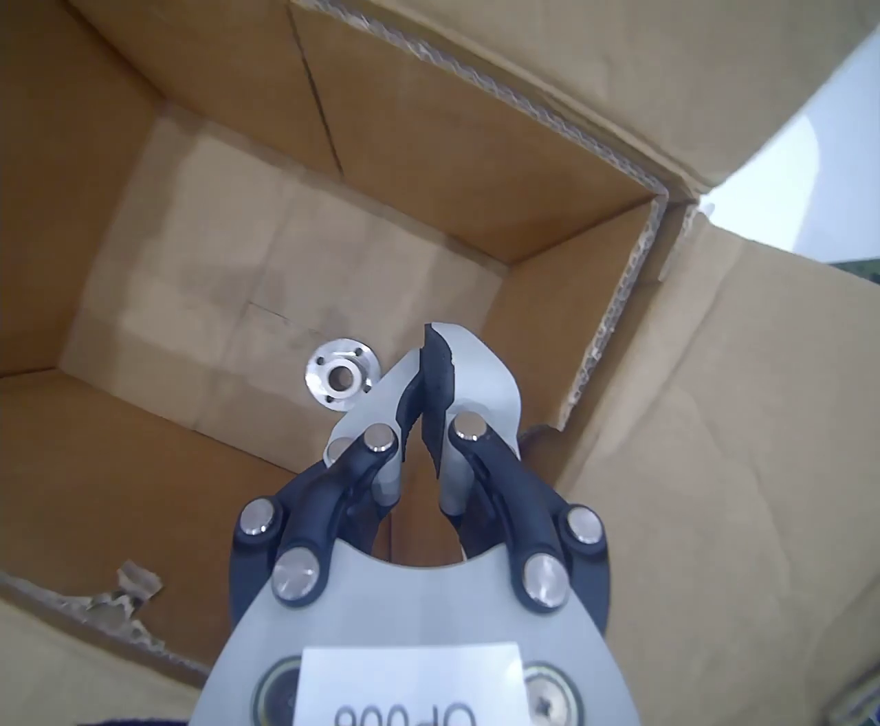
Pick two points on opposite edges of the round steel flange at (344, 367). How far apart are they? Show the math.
Real size ~ 5.5 cm
Endpoints: (315, 397), (367, 345)
Apparent size = sqrt((367 - 315)**2 + (397 - 345)**2) = 74 px
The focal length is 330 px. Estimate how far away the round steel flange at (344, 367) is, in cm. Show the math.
Distance from the camera = focal length * real size / apparent size = 330 * 5.5 / 74 = 24.5 cm
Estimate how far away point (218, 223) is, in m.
0.236
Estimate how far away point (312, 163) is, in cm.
22.5
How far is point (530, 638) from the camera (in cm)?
5.0
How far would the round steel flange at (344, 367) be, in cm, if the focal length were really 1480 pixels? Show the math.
Distance from the camera = focal length * real size / apparent size = 1480 * 5.5 / 74 = 110.0 cm
